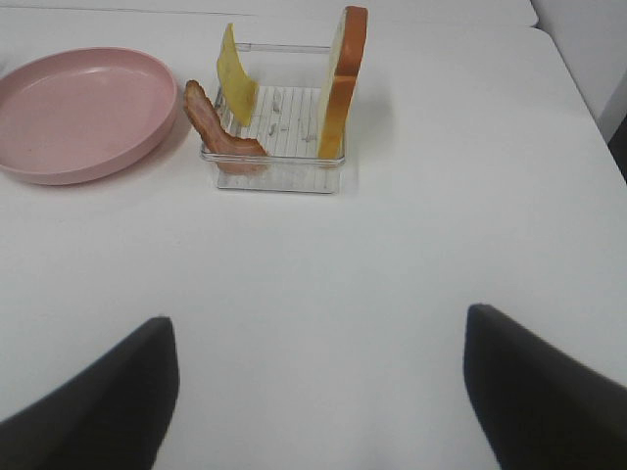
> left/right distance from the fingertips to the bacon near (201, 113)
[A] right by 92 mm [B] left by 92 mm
B
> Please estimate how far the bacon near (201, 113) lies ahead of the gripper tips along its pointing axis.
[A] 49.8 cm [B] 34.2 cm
B
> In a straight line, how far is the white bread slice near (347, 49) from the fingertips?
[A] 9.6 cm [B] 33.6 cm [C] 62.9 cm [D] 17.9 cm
B
